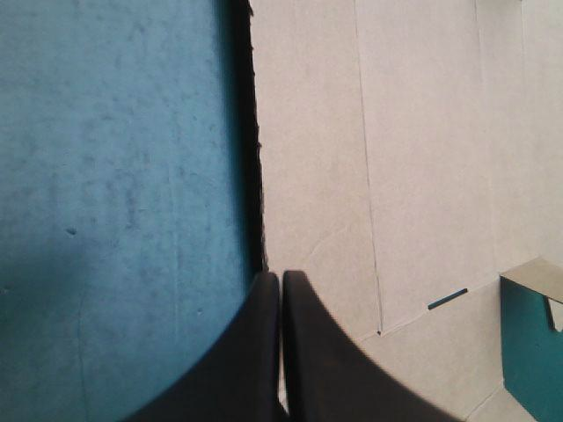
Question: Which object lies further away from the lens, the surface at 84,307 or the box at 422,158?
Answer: the box at 422,158

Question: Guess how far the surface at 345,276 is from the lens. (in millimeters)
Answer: 272mm

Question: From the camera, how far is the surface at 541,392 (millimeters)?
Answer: 440mm

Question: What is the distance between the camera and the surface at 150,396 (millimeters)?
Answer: 194mm

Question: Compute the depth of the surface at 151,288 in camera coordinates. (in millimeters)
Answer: 196mm

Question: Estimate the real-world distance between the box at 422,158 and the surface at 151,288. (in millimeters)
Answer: 223mm

